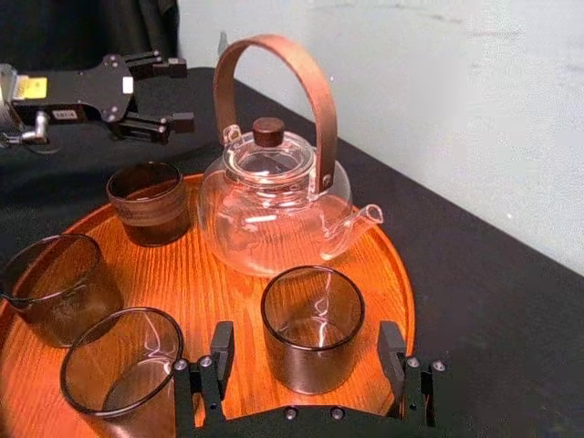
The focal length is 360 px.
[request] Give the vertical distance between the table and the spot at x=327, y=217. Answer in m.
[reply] About 0.065 m
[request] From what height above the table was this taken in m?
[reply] About 0.247 m
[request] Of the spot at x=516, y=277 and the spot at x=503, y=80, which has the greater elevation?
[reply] The spot at x=503, y=80
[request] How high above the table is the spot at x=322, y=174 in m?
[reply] About 0.106 m
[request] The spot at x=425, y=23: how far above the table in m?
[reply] About 0.169 m
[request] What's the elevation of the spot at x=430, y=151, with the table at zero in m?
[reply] About 0.041 m
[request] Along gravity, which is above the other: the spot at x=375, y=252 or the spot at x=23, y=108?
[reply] The spot at x=23, y=108
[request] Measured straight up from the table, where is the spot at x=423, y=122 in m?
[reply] About 0.070 m
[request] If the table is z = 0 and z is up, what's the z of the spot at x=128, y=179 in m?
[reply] About 0.053 m
